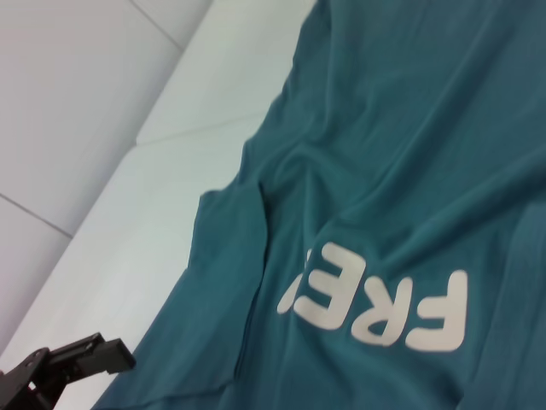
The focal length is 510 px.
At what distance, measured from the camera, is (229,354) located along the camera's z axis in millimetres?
401

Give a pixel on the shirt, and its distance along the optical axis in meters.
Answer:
(409, 171), 0.373 meters

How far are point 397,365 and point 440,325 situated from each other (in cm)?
3.3

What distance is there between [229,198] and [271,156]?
62mm

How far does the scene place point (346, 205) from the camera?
0.407 m

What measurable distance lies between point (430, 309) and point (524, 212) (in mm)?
77

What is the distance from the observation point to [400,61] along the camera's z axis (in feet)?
1.519

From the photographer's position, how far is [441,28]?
1.470ft

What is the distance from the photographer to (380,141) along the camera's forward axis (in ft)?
1.397

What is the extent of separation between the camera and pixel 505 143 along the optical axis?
1.105 ft

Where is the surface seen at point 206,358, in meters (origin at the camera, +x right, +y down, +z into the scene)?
(-0.058, 0.123, 0.421)

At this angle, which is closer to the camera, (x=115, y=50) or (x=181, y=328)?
(x=181, y=328)

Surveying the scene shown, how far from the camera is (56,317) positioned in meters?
0.692

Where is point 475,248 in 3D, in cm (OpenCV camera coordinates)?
(11.8, 2.5, 31.0)

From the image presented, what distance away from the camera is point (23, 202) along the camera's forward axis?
0.810 metres

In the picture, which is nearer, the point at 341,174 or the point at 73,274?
the point at 341,174

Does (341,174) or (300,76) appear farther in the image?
(300,76)

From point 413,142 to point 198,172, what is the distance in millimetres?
328
